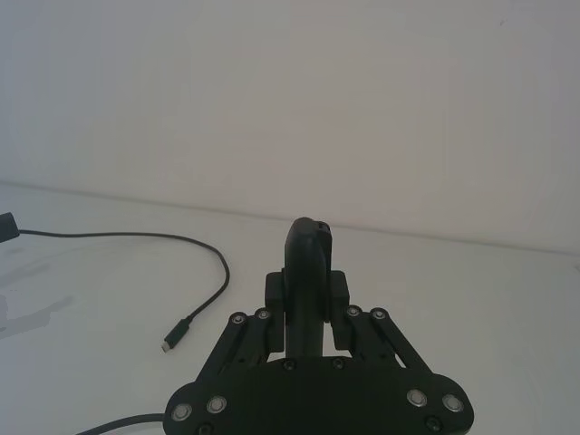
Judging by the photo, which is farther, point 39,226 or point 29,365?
point 39,226

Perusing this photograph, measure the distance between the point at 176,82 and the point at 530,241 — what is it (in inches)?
22.42

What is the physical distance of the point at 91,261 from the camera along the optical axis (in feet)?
1.454

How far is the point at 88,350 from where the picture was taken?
325mm

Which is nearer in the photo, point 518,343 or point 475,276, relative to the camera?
point 518,343

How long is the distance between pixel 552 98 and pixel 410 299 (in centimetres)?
30.8

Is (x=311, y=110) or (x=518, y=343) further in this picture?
(x=311, y=110)

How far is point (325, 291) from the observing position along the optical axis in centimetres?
16.0

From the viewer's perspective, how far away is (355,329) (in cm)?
14.4

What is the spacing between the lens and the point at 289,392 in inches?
4.06

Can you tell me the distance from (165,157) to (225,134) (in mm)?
116

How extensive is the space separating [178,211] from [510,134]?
1.616ft

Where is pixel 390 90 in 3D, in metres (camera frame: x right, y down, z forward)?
(0.129, -0.167, 0.466)

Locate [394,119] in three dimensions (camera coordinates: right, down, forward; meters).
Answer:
(0.139, -0.133, 0.481)

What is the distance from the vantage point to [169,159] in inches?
22.91

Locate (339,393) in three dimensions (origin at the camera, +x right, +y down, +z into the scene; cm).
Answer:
(1.4, 5.1, 10.3)

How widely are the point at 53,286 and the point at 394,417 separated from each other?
0.428 metres

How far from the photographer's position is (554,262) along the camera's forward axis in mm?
471

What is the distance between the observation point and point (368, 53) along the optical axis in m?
0.450

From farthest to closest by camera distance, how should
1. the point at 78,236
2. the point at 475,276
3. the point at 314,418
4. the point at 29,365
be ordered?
the point at 78,236 → the point at 475,276 → the point at 29,365 → the point at 314,418

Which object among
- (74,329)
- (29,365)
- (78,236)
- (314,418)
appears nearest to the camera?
(314,418)

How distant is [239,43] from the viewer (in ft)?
1.556

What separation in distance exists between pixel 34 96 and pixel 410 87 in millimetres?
580
